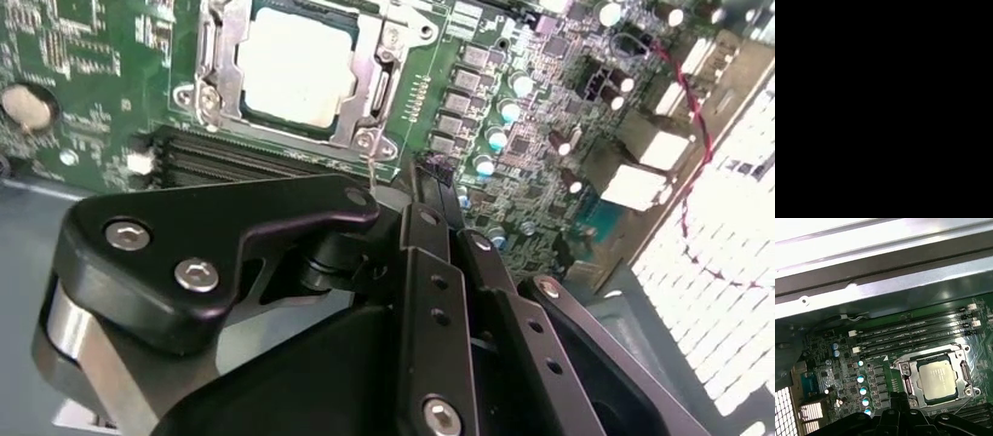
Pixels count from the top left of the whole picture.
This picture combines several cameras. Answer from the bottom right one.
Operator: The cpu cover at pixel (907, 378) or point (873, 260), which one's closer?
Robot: Point (873, 260).
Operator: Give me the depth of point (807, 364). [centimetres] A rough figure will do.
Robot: ~23 centimetres.
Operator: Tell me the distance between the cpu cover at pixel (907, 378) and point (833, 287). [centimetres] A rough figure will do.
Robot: ~17 centimetres.
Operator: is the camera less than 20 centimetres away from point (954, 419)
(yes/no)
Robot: Yes.
